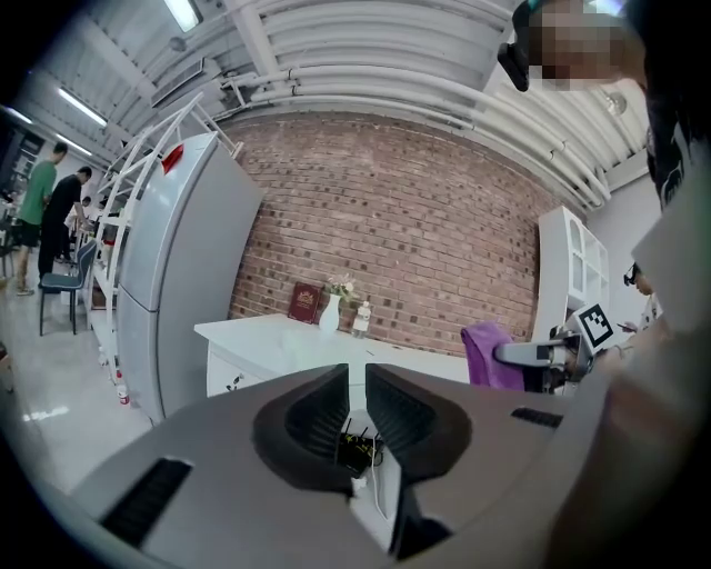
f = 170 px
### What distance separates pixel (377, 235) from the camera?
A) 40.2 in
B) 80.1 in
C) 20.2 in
A) 40.2 in

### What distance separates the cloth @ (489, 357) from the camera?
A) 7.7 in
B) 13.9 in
A) 7.7 in

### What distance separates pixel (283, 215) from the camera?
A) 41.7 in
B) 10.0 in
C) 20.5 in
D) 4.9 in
A) 41.7 in

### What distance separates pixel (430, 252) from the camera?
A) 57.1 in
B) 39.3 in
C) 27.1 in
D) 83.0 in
B) 39.3 in

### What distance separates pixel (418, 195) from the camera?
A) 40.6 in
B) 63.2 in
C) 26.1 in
A) 40.6 in

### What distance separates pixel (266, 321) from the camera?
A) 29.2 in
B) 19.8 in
A) 29.2 in

